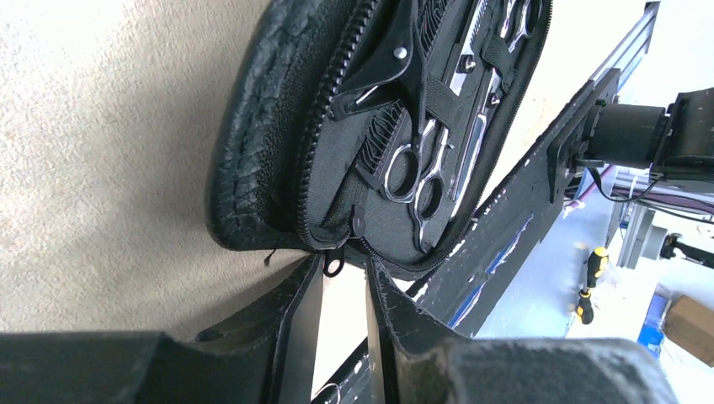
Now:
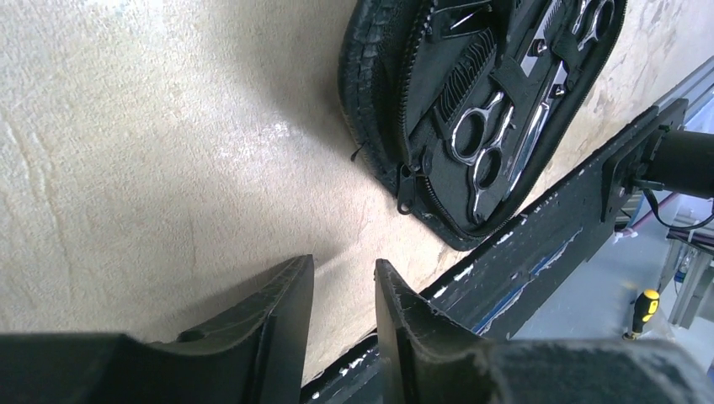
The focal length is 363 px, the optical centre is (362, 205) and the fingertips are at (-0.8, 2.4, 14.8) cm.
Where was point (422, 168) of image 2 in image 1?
[353, 230]
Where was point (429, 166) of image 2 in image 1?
[362, 223]
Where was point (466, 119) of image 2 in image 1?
[399, 156]
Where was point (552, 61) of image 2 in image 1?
[484, 68]
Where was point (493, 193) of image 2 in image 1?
[439, 217]
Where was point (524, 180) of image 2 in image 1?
[470, 194]
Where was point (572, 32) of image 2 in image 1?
[501, 36]
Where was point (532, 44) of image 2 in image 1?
[460, 60]
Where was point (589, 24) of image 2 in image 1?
[518, 23]
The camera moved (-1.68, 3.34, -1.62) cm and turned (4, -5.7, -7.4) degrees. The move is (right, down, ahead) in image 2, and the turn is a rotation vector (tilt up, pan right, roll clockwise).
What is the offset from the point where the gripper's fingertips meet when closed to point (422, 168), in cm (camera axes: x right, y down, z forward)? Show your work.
Same point in image 1: (353, 230)
Lens distortion: small
Without the rotation = (353, 230) rotated by (-4, 5.7, 7.4) degrees = (384, 257)
Disparity in y = 257 - 168 = 89 px
Pixels from centre = 257 - 205 = 52 px
Depth = (focal length * move down - pixels from centre * move ahead) / disparity = (363 * 3.34 - 52 * (-1.62)) / 89 = (1212.42 - (-84.24)) / 89 = 1296.66 / 89 = 14.6 cm
Right of the camera = (x - centre x) * depth / focal length = (422 - 362) * 14.6 / 363 = 2.4 cm
Down from the camera = (y - centre y) * depth / focal length = (168 - 205) * 14.6 / 363 = -1.5 cm
Offset = (right, down, depth) - fingertips = (2.4, -1.5, 14.6) - (-0.8, 2.4, 14.8) = (3.2, -3.9, -0.2) cm
Would closing now pinch that exact spot? no
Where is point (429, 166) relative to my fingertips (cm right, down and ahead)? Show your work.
Same point in image 1: (362, 223)
Lens distortion: small
Without the rotation = (362, 223) rotated by (-4, 5.7, 7.4) degrees = (394, 251)
Disparity in y = 251 - 166 = 85 px
Pixels from centre = 251 - 205 = 46 px
Depth = (focal length * move down - pixels from centre * move ahead) / disparity = (363 * 3.34 - 46 * (-1.62)) / 85 = (1212.42 - (-74.52)) / 85 = 1286.94 / 85 = 15.1 cm
Right of the camera = (x - centre x) * depth / focal length = (429 - 362) * 15.1 / 363 = 2.8 cm
Down from the camera = (y - centre y) * depth / focal length = (166 - 205) * 15.1 / 363 = -1.6 cm
Offset = (right, down, depth) - fingertips = (2.8, -1.6, 15.1) - (-0.8, 2.4, 14.8) = (3.6, -4.0, 0.3) cm
Would closing now pinch that exact spot? no
